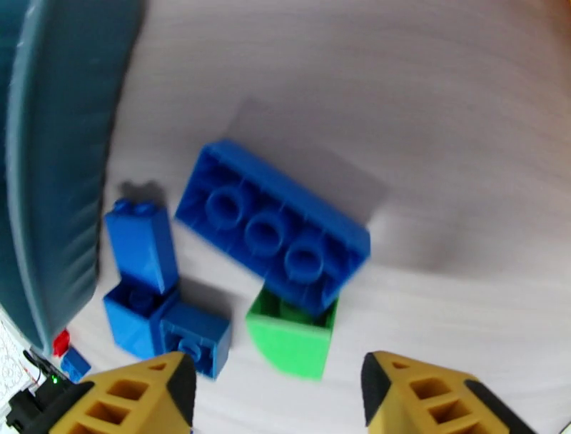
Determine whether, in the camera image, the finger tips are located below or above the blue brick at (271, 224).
The finger tips appear below the blue brick at (271, 224) in the camera image.

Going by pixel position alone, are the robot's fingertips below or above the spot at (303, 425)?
In the photo, the robot's fingertips are above the spot at (303, 425).

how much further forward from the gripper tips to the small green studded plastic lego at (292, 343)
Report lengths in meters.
That'd be 0.012 meters.

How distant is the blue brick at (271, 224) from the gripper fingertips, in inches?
Around 1.9 inches to the blue brick at (271, 224).

